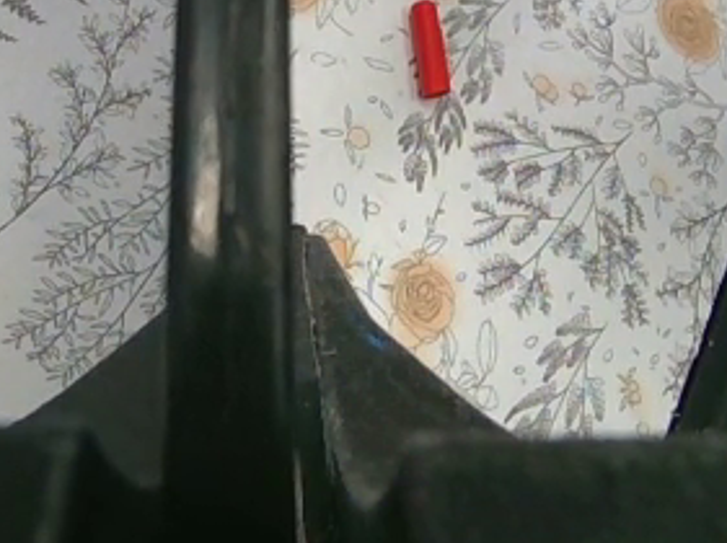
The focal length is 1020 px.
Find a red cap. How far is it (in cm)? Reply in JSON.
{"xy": [423, 16], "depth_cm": 41.3}
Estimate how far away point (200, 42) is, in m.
0.068
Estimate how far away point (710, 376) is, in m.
0.415
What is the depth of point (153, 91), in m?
0.358
